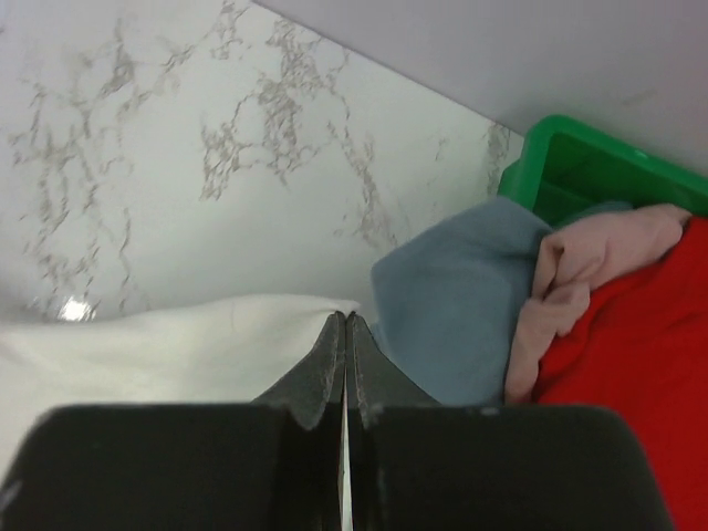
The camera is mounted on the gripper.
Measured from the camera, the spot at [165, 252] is 27 cm away.
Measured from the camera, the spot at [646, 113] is 26 cm away.
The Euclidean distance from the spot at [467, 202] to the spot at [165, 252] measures 21 cm.
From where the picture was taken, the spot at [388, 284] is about 22 cm away.
